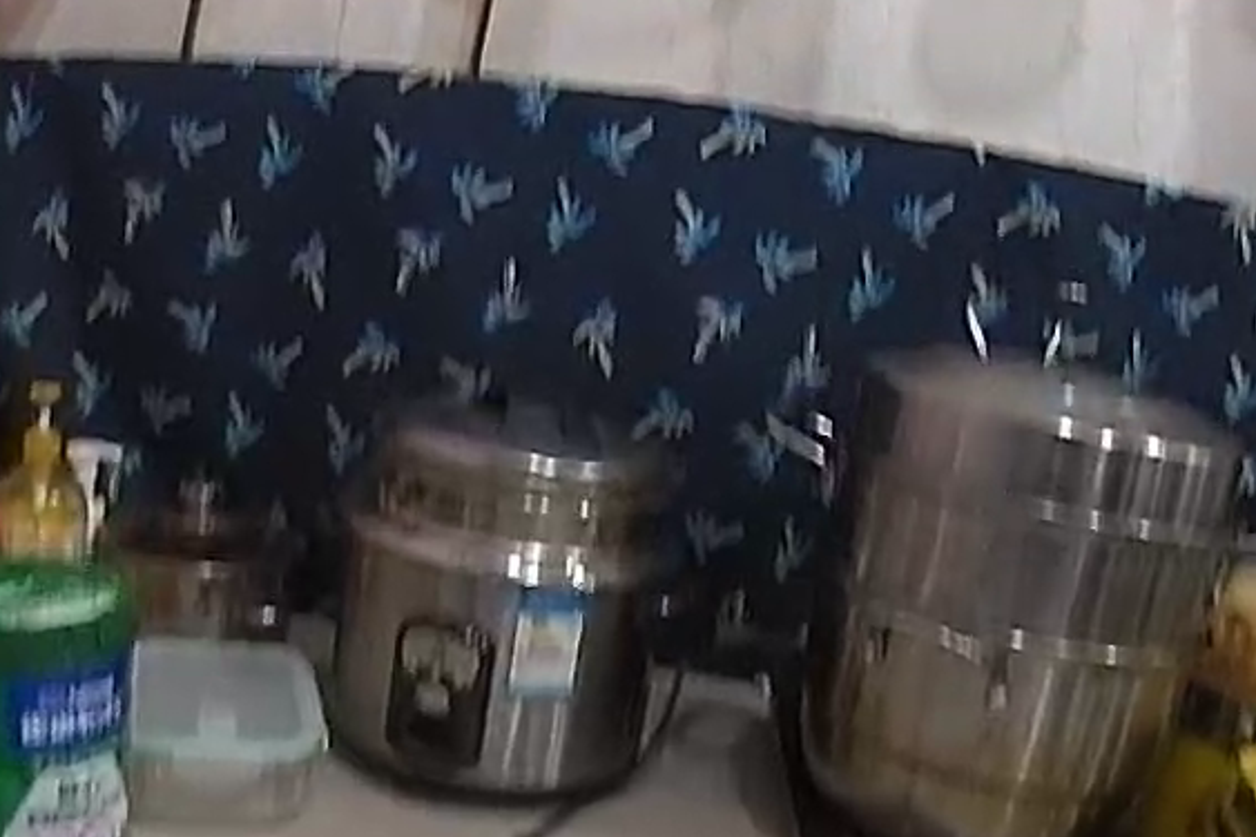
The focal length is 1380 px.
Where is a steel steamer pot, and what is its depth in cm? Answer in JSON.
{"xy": [1036, 532], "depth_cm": 84.0}
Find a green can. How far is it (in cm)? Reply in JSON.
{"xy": [21, 641], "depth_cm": 65.5}
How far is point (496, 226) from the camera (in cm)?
112.7
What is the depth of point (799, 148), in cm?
111.5
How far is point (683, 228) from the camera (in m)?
1.131
